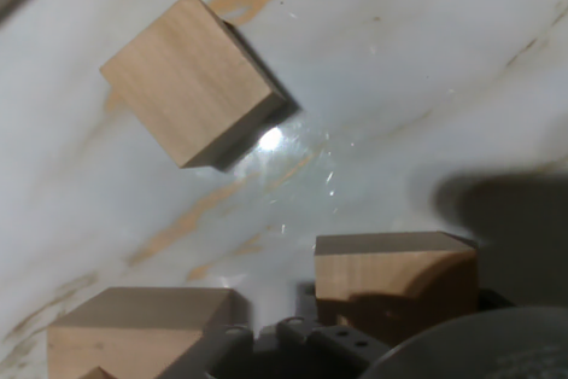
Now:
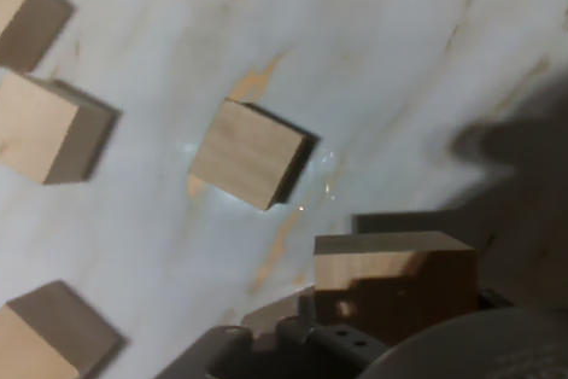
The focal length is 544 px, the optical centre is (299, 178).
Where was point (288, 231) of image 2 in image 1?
[211, 206]
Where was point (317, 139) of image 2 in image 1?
[296, 108]
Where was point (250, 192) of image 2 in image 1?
[171, 134]
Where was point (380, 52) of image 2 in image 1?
[422, 32]
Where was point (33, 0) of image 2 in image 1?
out of view
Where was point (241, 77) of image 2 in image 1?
out of view
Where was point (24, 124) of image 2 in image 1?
out of view
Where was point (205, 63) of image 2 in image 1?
out of view
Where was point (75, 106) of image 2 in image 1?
out of view
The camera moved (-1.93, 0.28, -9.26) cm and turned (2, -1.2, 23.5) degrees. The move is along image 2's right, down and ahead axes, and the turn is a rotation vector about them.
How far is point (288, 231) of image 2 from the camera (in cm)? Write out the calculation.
Match in image 1: (211, 206)
Lens distortion: small
Corrected for the turn = (211, 206) rotated by (-2, 1.2, -23.5) degrees = (244, 255)
Disparity in x = 244 − 288 = -44 px
Pixels from centre = 244 − 299 = -55 px
Depth = (focal length × move right − pixels from centre × move ahead) / disparity = (544 × (-1.93) − (-55) × (-9.26)) / (-44) = (-1049.92 − 509.3) / (-44) = -1559.22 / (-44) = 35.4 cm
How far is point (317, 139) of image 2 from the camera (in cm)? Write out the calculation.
Match in image 1: (296, 108)
Lens distortion: small
Corrected for the turn = (296, 108) rotated by (-2, 1.2, -23.5) degrees = (283, 131)
Disparity in x = 283 − 317 = -34 px
Pixels from centre = 283 − 299 = -16 px
Depth = (focal length × move right − pixels from centre × move ahead) / disparity = (544 × (-1.93) − (-16) × (-9.26)) / (-34) = (-1049.92 − 148.16) / (-34) = -1198.08 / (-34) = 35.2 cm
